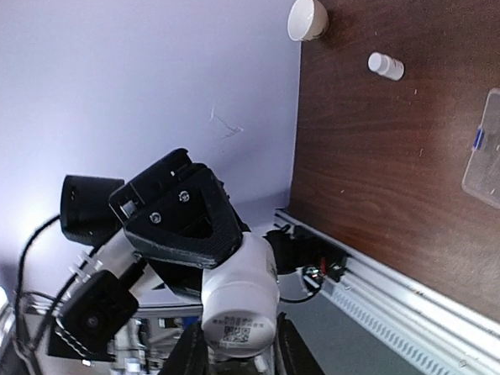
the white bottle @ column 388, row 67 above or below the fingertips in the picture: above
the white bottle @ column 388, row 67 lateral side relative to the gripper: right
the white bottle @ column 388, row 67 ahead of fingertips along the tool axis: 35.5cm
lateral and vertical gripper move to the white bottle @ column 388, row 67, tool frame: right 23.7cm, up 9.8cm
